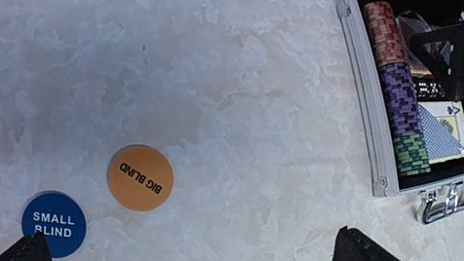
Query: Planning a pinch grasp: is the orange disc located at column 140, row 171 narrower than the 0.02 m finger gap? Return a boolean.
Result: False
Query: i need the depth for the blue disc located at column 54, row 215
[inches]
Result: 8.9 in.
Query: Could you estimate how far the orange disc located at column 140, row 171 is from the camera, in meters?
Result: 0.250 m.
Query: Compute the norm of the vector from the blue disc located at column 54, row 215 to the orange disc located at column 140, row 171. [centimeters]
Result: 7.3 cm.
